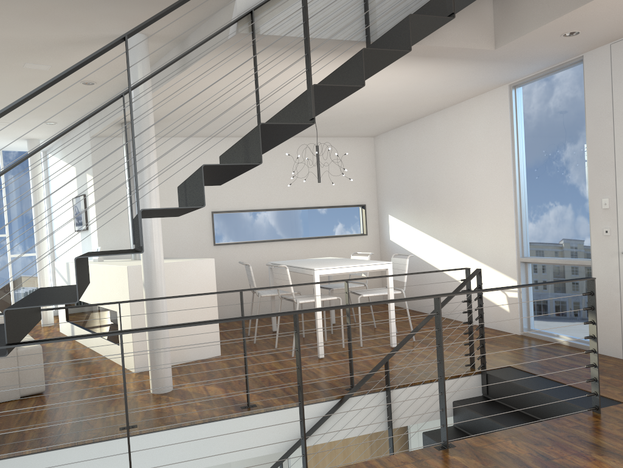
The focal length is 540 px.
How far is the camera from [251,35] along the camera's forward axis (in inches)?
125

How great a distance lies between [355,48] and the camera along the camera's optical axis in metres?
3.51

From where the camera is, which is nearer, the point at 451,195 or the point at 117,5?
the point at 117,5

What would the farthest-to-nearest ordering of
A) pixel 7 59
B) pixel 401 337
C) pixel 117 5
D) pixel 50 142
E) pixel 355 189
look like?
pixel 355 189
pixel 401 337
pixel 7 59
pixel 117 5
pixel 50 142

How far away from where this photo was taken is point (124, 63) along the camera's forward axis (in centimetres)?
416

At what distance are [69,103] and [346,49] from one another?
10.2 ft

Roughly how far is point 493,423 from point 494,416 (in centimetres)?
8

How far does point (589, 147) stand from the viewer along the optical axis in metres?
3.94

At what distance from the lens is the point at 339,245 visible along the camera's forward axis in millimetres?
6971

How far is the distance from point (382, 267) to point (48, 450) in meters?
2.75

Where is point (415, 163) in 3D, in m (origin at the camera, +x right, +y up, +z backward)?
(1.20, 0.97, -6.19)

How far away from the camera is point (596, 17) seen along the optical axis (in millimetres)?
3212

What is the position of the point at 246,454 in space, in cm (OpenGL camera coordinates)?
(-38, -121, -316)

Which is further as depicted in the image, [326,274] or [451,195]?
[451,195]

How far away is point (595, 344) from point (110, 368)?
3.58 metres

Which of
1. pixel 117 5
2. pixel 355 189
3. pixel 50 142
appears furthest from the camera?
pixel 355 189

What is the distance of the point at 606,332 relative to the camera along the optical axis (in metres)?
3.91

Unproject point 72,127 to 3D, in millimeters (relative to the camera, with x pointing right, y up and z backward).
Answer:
(-1233, 620, -2778)

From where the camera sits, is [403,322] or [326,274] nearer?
[326,274]

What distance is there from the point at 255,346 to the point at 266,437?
1.80 meters

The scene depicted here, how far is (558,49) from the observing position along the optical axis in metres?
3.80

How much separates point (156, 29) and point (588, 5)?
103 inches

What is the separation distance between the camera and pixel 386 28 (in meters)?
3.43
